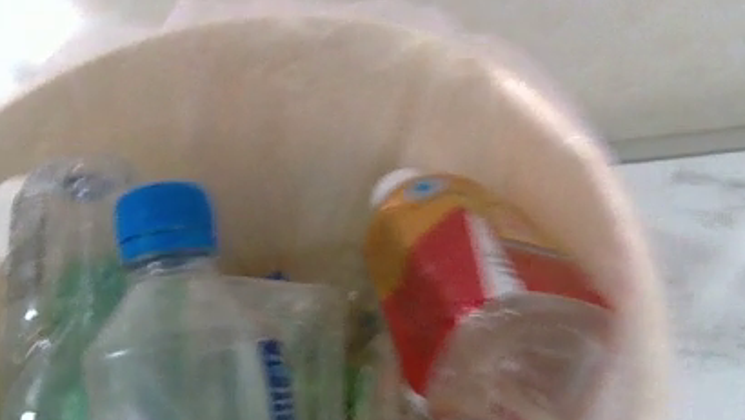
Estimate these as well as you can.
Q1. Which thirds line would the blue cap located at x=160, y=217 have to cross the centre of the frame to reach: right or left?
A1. right

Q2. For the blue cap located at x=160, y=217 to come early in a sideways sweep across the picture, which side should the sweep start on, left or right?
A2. left

